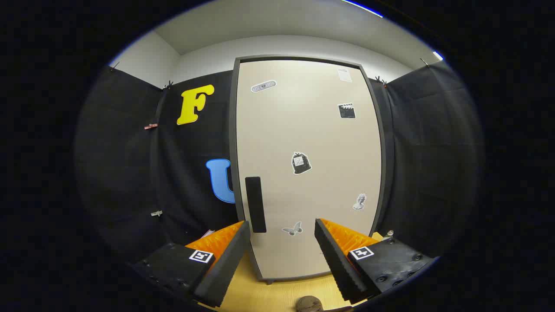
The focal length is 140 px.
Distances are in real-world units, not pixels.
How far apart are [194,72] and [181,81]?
12.6cm

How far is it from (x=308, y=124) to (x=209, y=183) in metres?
0.69

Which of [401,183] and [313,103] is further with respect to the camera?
[401,183]

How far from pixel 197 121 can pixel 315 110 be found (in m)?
0.73

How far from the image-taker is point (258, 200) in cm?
28.5

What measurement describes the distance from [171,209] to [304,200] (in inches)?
35.06

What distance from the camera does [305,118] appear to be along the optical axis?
28.3 cm

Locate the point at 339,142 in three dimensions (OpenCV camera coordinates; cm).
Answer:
(12.6, -4.7, 28.6)

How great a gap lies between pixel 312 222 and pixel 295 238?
0.210 feet

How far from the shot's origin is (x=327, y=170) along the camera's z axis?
28.8cm

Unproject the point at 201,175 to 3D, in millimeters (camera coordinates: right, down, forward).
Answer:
(-459, 90, 726)

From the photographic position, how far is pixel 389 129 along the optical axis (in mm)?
718

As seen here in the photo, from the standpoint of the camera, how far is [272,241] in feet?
0.95

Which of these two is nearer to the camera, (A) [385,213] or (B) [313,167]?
(B) [313,167]

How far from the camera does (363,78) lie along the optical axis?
27.8cm

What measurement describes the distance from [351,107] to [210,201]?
2.734 feet

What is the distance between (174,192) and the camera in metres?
0.69

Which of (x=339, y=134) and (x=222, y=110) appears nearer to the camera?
(x=339, y=134)

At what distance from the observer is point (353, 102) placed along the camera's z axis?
28.2 centimetres

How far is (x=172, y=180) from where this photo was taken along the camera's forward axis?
0.69 m

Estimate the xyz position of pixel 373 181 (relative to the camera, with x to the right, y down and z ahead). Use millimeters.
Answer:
(226, 55, 291)
